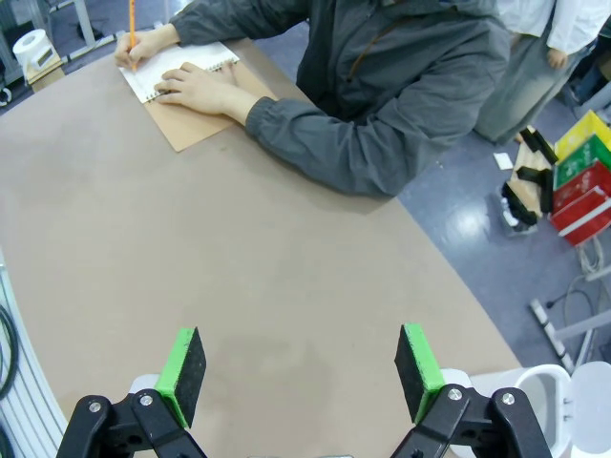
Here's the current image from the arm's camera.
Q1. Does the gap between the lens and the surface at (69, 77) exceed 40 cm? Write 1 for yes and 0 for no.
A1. 1

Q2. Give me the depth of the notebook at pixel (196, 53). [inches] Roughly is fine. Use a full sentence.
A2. The notebook at pixel (196, 53) is at a depth of 24 in.

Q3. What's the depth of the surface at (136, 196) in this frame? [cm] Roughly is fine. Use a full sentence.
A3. From the lens, the surface at (136, 196) is about 47 cm away.

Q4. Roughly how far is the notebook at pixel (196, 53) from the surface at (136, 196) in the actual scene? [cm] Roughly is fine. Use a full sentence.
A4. The actual distance between the notebook at pixel (196, 53) and the surface at (136, 196) is close to 34 cm.

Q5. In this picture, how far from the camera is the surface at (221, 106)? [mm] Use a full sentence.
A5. In this image, the depth of the surface at (221, 106) is roughly 522 mm.

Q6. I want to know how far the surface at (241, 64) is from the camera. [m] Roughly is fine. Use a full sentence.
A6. From the lens, the surface at (241, 64) is about 0.62 m away.

